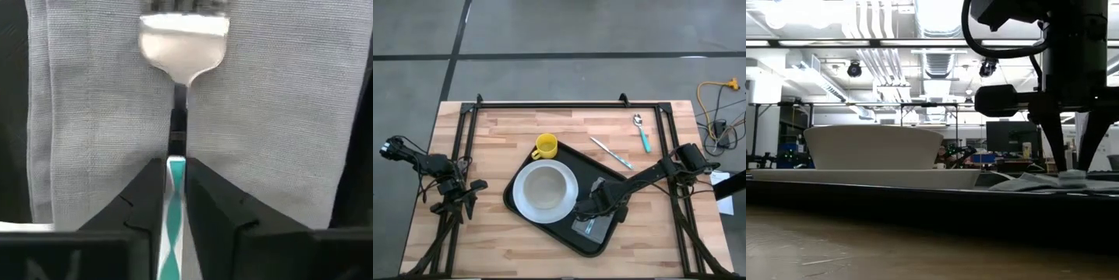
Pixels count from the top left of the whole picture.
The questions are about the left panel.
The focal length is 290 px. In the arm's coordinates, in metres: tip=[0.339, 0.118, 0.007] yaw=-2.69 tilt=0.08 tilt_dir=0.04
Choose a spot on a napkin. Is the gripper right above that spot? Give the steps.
Napkin: at (93, 92)
Spot straight below the gripper: (179, 173)
Offset right in the image ~ -0.033 m
Offset up in the image ~ 0.030 m
Image right, in the arm's axes = (cos(yaw), sin(yaw)) = (cos(-2.69), sin(-2.69)) = (-0.900, -0.436)
Image up, in the arm's axes = (-sin(yaw), cos(yaw)) = (0.436, -0.900)
Move = offset right * image right + offset up * image up = -0.033 * (-0.900, -0.436) + 0.030 * (0.436, -0.900) = (0.043, -0.013) m
New position = tip + move = (0.339, 0.118) + (0.043, -0.013) = (0.382, 0.105) m
Length of the move = sqrt(0.043**2 + (-0.013)**2) = 0.045 m
Lined up (within 0.02 m)? 0.045 >= 0.02, so no
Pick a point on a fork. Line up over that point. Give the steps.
Fork: at (182, 42)
Spot straight below the gripper: (179, 173)
Offset right in the image ~ -0.001 m
Offset up in the image ~ 0.048 m
Image right, in the arm's axes = (cos(yaw), sin(yaw)) = (cos(-2.69), sin(-2.69)) = (-0.900, -0.436)
Image up, in the arm's axes = (-sin(yaw), cos(yaw)) = (0.436, -0.900)
Move = offset right * image right + offset up * image up = -0.001 * (-0.900, -0.436) + 0.048 * (0.436, -0.900) = (0.022, -0.043) m
New position = tip + move = (0.339, 0.118) + (0.022, -0.043) = (0.361, 0.075) m
Length of the move = sqrt(0.022**2 + (-0.043)**2) = 0.048 m
Lined up before the move (within 0.02 m)? 0.048 >= 0.02, so no
